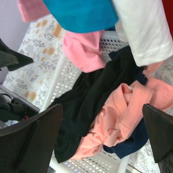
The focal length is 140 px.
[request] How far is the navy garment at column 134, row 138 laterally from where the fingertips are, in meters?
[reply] right 0.052
